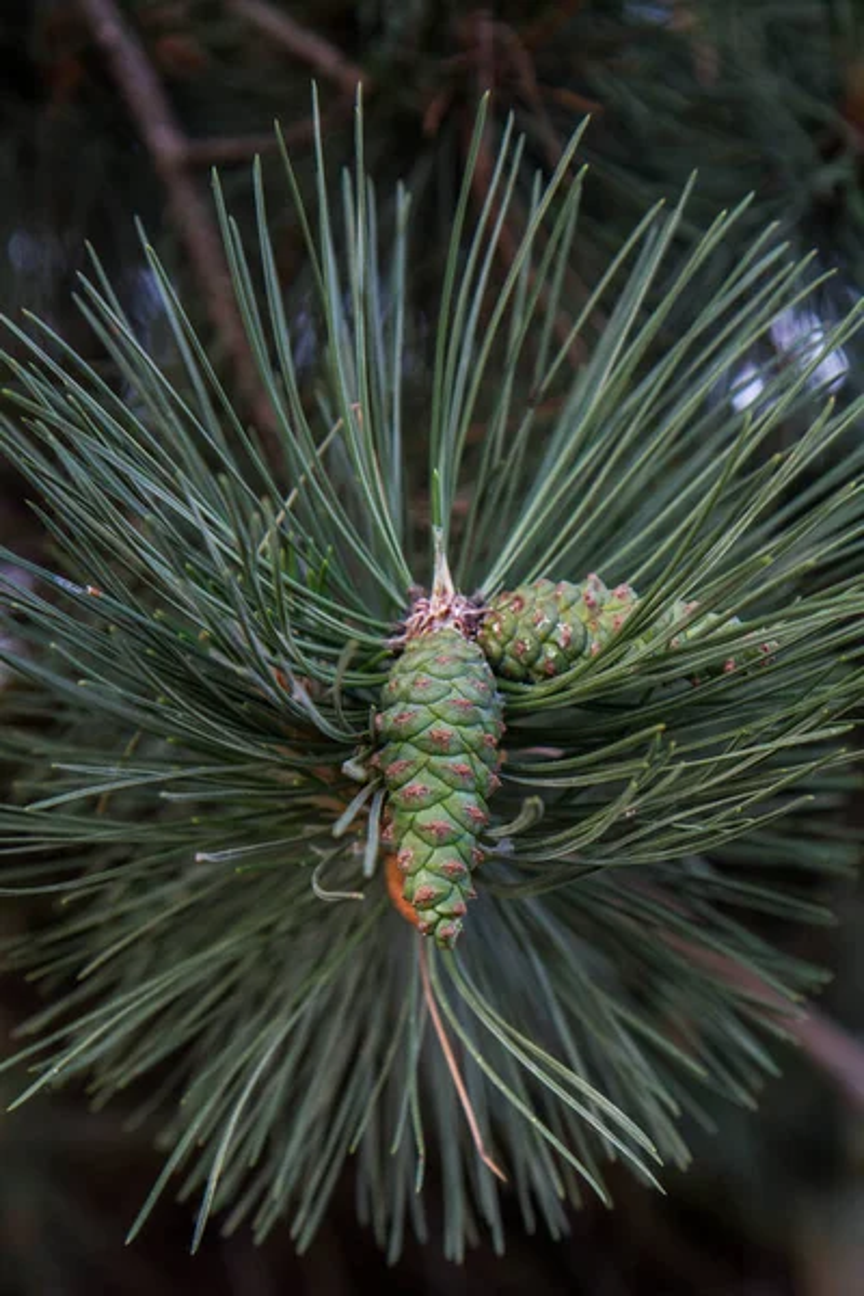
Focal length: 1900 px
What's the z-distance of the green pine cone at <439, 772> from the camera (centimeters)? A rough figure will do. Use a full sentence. The z-distance from the camera to the green pine cone at <439, 772> is 34 centimeters.
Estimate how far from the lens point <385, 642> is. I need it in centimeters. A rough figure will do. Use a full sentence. From where the picture was taken, point <385, 642> is about 36 centimeters away.
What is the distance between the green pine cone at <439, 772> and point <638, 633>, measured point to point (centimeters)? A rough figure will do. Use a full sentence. A straight line from the green pine cone at <439, 772> to point <638, 633> would be 4 centimeters long.
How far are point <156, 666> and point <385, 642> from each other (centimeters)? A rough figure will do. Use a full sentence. Point <156, 666> and point <385, 642> are 4 centimeters apart.
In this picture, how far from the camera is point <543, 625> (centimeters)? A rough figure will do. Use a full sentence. The distance from the camera to point <543, 625> is 35 centimeters.
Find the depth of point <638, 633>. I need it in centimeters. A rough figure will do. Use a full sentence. The scene depth at point <638, 633> is 34 centimeters.
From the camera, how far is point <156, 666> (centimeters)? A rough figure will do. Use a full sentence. The camera sees point <156, 666> at a depth of 35 centimeters.
